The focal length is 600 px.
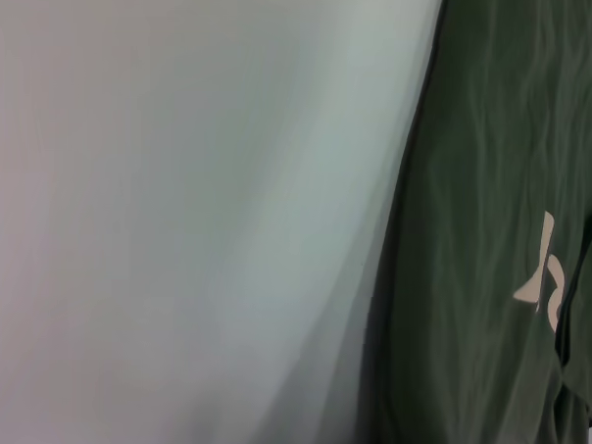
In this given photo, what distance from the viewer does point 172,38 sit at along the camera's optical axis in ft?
0.36

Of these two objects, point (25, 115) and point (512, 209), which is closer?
point (25, 115)

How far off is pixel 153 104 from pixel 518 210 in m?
0.22

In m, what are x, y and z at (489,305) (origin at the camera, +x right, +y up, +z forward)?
(0.089, -0.038, 0.277)

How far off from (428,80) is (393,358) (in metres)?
0.09

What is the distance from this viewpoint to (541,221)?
0.31 m

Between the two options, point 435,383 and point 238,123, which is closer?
point 238,123

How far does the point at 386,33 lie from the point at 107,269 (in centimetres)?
11.1

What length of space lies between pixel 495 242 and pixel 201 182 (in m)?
0.18

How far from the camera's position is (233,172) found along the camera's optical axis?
4.98 inches

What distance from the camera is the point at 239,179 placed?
12.8cm

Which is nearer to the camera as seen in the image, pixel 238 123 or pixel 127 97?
pixel 127 97

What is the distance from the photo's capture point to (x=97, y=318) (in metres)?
0.10

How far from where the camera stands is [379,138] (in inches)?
7.04

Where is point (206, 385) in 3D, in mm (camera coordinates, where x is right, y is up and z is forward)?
(-19, -35, 128)

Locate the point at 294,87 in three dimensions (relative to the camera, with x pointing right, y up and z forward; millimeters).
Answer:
(0, 32, 140)

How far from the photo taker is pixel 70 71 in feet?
0.30

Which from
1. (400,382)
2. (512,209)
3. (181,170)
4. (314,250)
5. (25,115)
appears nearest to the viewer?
(25,115)

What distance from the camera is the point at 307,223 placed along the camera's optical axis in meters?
0.15

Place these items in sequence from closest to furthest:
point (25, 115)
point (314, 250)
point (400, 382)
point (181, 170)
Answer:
point (25, 115)
point (181, 170)
point (314, 250)
point (400, 382)

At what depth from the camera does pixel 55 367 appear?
0.318ft

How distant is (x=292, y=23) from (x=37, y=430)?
9.7cm

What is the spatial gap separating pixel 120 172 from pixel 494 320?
0.760 feet
